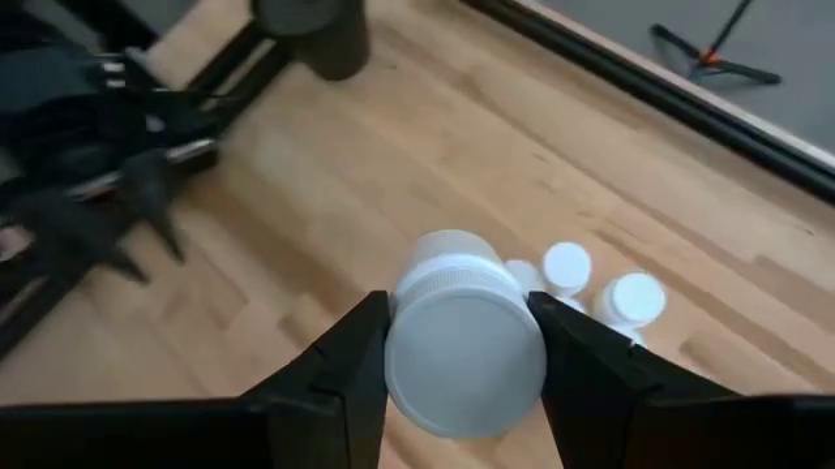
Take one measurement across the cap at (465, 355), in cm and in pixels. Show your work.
Real size ≈ 3.4 cm
Opposite edges: (465, 287), (465, 437)
Size in pixels = 437 - 287 = 150 px
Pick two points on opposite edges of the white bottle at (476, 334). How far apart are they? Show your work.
Real size ≈ 3.2 cm
Opposite edges: (389, 334), (542, 334)
Size in pixels = 542 - 389 = 153 px
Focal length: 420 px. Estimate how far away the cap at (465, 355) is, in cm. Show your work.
Distance from the camera = focal length · real size / size in pixels = 420 · 3.4 / 150 = 9.5 cm
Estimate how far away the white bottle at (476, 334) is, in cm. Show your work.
Distance from the camera = focal length · real size / size in pixels = 420 · 3.2 / 153 = 8.8 cm
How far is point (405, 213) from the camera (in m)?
0.434
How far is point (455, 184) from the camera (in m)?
0.433
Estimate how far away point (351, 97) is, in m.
0.489
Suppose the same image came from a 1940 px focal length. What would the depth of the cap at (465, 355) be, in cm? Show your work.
Distance from the camera = focal length · real size / size in pixels = 1940 · 3.4 / 150 = 44.0 cm
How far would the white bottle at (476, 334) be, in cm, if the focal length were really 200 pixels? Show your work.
Distance from the camera = focal length · real size / size in pixels = 200 · 3.2 / 153 = 4.2 cm
